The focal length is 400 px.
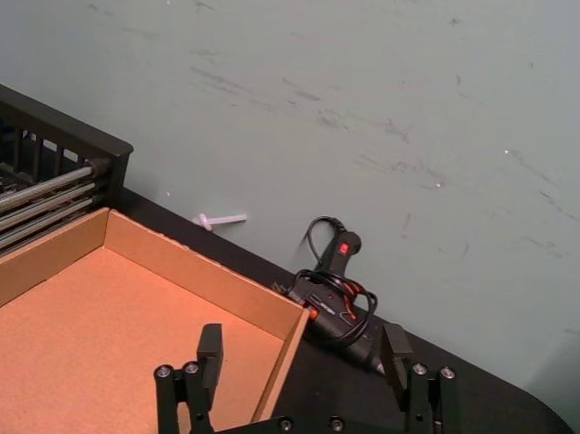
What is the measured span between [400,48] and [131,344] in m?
0.329

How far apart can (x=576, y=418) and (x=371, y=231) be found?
29.6 centimetres

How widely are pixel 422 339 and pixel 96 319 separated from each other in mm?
322

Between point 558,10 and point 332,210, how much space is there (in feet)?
0.827

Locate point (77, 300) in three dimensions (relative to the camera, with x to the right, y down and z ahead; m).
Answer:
(-0.163, 0.064, 0.301)

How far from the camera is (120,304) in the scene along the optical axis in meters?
0.314

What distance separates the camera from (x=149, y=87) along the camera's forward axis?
0.429 m

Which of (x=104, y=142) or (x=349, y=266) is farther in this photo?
(x=349, y=266)

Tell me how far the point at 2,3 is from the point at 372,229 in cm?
49.2

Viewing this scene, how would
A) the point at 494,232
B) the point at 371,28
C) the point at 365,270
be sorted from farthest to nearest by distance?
the point at 365,270, the point at 494,232, the point at 371,28

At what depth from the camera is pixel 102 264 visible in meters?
0.344

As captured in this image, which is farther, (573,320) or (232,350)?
(573,320)

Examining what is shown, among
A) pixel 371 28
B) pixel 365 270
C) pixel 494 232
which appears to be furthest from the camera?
pixel 365 270

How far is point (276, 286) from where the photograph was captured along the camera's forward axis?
1.237ft

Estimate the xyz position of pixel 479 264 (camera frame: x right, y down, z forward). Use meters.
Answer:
(0.188, 0.047, 0.389)

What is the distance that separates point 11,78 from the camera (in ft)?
1.577

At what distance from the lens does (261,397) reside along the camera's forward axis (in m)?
0.287

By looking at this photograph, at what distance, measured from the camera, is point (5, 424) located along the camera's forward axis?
0.698 ft

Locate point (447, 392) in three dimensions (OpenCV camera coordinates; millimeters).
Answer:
(59, 66, 148)

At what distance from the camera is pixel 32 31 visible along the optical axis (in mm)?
450

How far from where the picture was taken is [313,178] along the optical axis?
40.9 cm

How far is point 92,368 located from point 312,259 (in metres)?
0.244
